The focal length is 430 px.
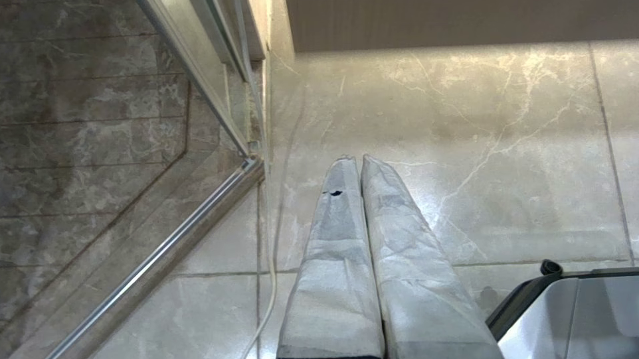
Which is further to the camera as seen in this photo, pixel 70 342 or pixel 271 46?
pixel 271 46

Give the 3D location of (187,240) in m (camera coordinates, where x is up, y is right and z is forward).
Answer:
(-0.093, -0.201, 0.651)

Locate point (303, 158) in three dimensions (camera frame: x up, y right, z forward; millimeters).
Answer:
(34, -26, 708)

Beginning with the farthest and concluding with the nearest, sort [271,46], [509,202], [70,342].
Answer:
1. [271,46]
2. [509,202]
3. [70,342]

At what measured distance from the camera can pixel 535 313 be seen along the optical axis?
407mm

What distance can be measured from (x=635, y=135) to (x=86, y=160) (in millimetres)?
894

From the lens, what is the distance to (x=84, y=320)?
24.38 inches

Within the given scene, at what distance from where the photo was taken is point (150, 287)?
0.646 meters

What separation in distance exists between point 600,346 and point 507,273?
253 millimetres

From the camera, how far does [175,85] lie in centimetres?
73.8

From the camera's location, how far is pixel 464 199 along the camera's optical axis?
2.237ft

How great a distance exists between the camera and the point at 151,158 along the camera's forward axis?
0.700 metres

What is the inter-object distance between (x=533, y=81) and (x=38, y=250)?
84.5 cm

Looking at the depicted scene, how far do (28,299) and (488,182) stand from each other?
2.406 feet

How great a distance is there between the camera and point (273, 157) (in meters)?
0.713

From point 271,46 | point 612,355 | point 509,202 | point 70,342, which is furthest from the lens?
point 271,46

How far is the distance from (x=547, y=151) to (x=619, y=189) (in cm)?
12.3

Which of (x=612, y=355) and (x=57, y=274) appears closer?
(x=612, y=355)

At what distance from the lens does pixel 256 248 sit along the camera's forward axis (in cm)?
67.1

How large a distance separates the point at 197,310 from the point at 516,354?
1.469 ft

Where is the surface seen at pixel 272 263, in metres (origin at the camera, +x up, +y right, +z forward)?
(-0.130, -0.074, 0.665)

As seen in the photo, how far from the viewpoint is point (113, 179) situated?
2.257ft
